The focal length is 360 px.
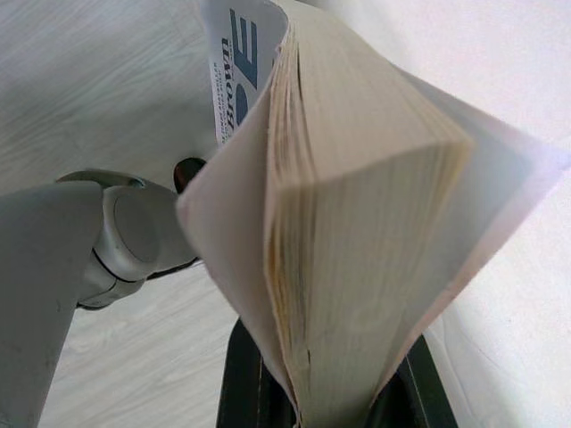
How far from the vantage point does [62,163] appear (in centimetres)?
59.5

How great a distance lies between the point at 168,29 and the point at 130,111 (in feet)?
0.460

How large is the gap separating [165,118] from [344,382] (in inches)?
23.41

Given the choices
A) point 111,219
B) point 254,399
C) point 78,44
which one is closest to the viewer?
point 254,399

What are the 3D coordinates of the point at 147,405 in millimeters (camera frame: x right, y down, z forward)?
(-276, 399, 728)

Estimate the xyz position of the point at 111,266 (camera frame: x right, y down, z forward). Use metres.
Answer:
(-0.138, 0.047, 0.288)

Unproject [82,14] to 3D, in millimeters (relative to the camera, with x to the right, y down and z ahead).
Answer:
(-309, -294, 556)

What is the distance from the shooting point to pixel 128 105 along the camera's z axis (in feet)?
1.925

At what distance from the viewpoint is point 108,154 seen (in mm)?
597

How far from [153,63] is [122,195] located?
346mm

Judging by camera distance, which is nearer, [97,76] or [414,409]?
[414,409]

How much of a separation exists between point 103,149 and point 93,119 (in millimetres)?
50

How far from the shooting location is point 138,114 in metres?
0.590

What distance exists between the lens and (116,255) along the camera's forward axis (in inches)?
11.31

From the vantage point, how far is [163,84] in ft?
1.916

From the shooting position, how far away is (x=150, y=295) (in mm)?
674

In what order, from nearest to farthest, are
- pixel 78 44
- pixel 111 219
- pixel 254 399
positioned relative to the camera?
pixel 254 399 → pixel 111 219 → pixel 78 44

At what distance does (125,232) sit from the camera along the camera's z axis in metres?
0.299

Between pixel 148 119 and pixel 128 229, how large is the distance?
342mm

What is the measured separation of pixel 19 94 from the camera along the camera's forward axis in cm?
57.1

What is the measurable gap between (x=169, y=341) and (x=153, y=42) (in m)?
0.535

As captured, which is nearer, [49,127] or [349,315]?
[349,315]

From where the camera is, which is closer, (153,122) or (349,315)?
(349,315)
